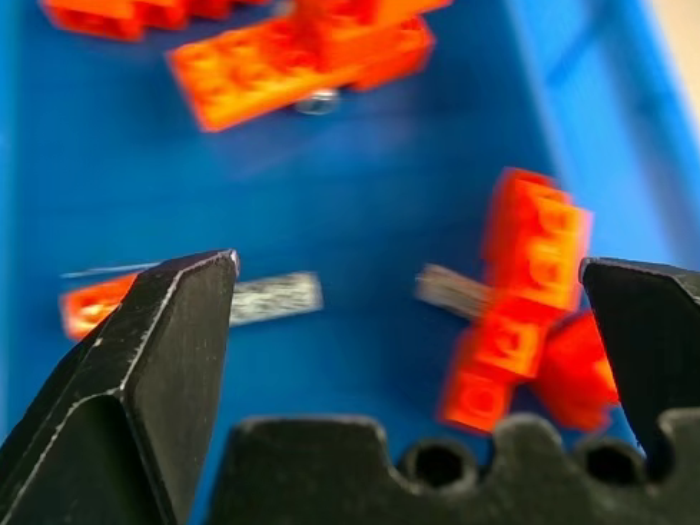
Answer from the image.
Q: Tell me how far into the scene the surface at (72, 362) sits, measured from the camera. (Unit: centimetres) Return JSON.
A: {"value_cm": 6.4}
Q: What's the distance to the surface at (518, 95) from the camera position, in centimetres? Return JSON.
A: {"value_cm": 21.5}
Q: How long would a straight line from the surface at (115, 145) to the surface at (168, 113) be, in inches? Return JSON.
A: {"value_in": 0.9}
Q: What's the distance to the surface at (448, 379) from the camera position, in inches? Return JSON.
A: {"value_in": 7.0}
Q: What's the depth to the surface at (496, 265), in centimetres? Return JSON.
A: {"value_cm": 18.0}
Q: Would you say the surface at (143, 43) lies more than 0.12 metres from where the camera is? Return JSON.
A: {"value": true}
